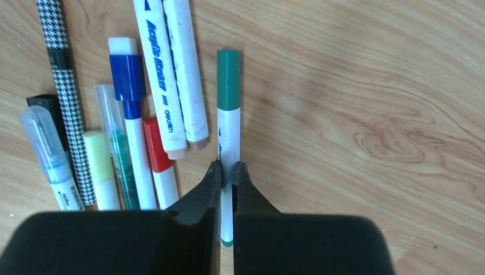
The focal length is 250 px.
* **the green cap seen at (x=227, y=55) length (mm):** 30
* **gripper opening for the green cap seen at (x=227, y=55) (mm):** 12
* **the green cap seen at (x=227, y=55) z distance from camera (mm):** 120
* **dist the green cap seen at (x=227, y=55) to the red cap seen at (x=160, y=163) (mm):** 73
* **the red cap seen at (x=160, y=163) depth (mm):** 145
